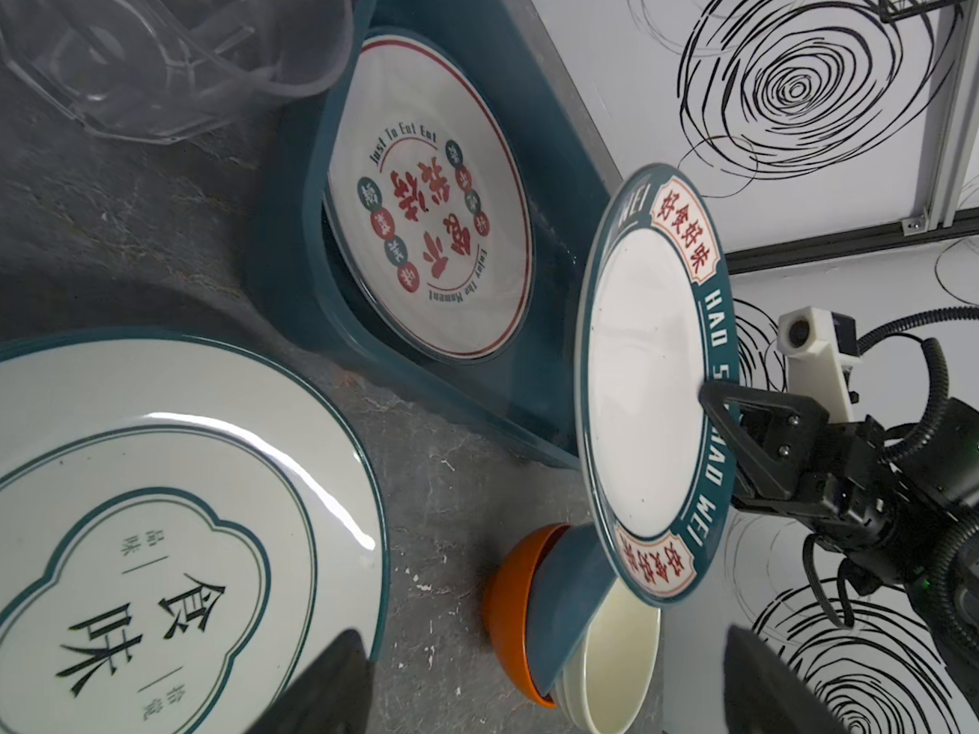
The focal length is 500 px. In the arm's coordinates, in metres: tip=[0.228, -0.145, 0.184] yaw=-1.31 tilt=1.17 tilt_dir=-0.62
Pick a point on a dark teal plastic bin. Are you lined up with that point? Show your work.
Dark teal plastic bin: at (293, 249)
Going straight down, the gripper lands at: (111, 562)
Offset right in the picture ≈ 0.027 m
Offset up in the picture ≈ 0.108 m
Picture right, in the arm's axes = (cos(yaw), sin(yaw)) = (cos(-1.31), sin(-1.31)) = (0.258, -0.966)
Picture up, in the arm's axes = (-sin(yaw), cos(yaw)) = (0.966, 0.258)
Move = offset right × picture right + offset up × picture up = 0.027 × (0.258, -0.966) + 0.108 × (0.966, 0.258) = (0.111, 0.002) m
Target = tip + move = (0.228, -0.145) + (0.111, 0.002) = (0.339, -0.143) m
Distance to move = √(0.111² + 0.002²) = 0.111 m
Lined up (within 0.02 m)? 0.111 ≥ 0.02, so no
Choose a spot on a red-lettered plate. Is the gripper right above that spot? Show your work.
Red-lettered plate: at (431, 233)
Going straight down, the gripper lands at: (111, 562)
Offset right in the picture ≈ 0.152 m
Offset up in the picture ≈ 0.169 m
Picture right, in the arm's axes = (cos(yaw), sin(yaw)) = (cos(-1.31), sin(-1.31)) = (0.258, -0.966)
Picture up, in the arm's axes = (-sin(yaw), cos(yaw)) = (0.966, 0.258)
Move = offset right × picture right + offset up × picture up = 0.152 × (0.258, -0.966) + 0.169 × (0.966, 0.258) = (0.202, -0.103) m
Target = tip + move = (0.228, -0.145) + (0.202, -0.103) = (0.430, -0.248) m
Distance to move = √(0.202² + (-0.103)²) = 0.227 m
Lined up (within 0.02 m)? 0.227 ≥ 0.02, so no
